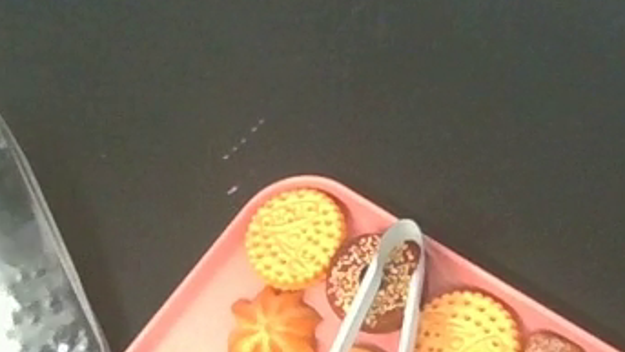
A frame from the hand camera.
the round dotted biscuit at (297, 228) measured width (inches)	1.9
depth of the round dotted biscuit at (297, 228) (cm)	37.1
